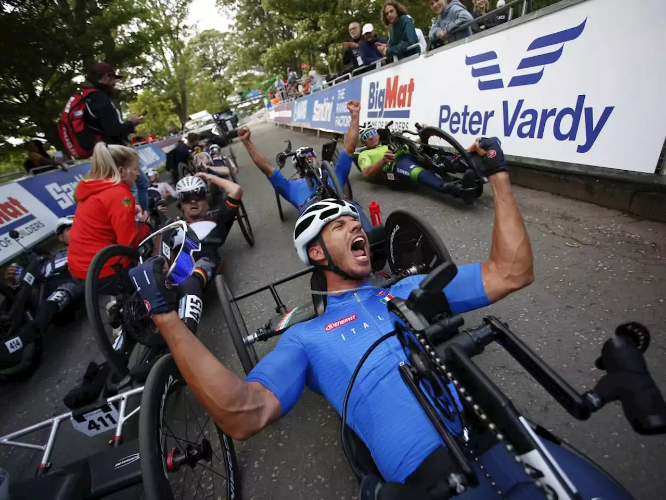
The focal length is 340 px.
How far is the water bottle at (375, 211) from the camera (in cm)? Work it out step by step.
Edge pixels: (373, 200), (377, 225)
Physical size ≈ 29.3 cm
Size in pixels = √((377 - 373)² + (225 - 200)²) = 25 px
Depth = focal length · physical size / size in pixels = 340 · 29.3 / 25 = 398.5 cm
